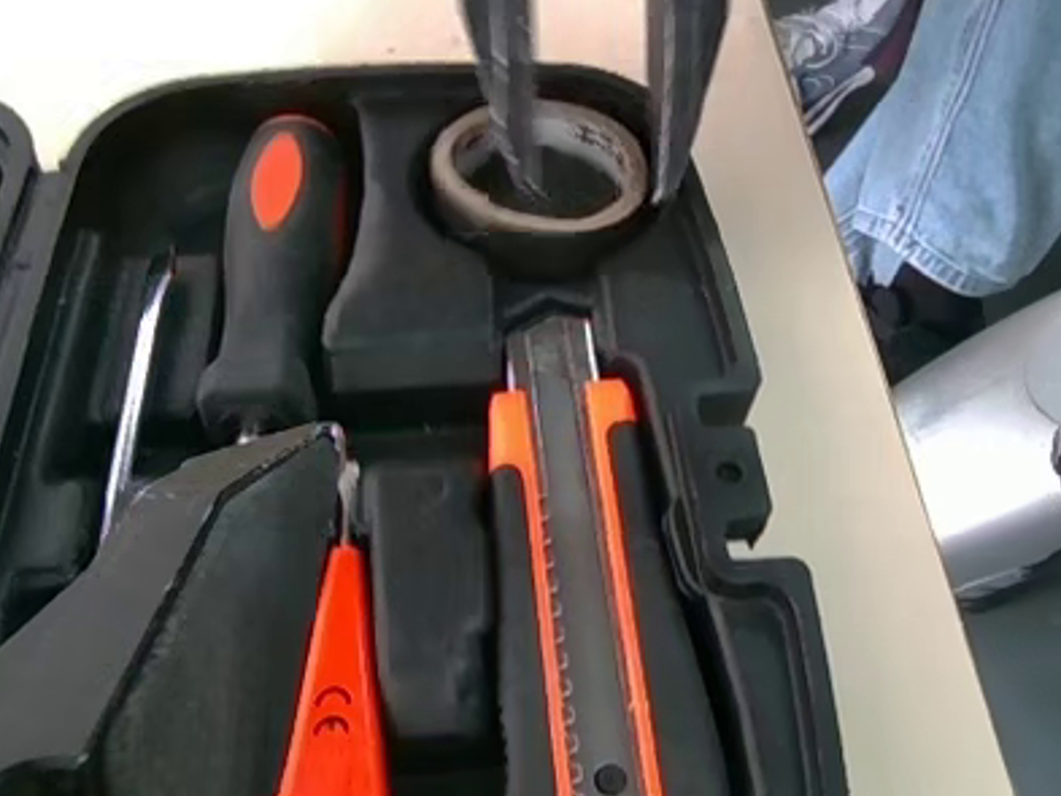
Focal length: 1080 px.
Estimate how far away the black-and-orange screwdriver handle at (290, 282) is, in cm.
22.0
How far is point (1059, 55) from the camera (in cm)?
81.3
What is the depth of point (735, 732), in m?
0.172
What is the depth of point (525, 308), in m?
0.229
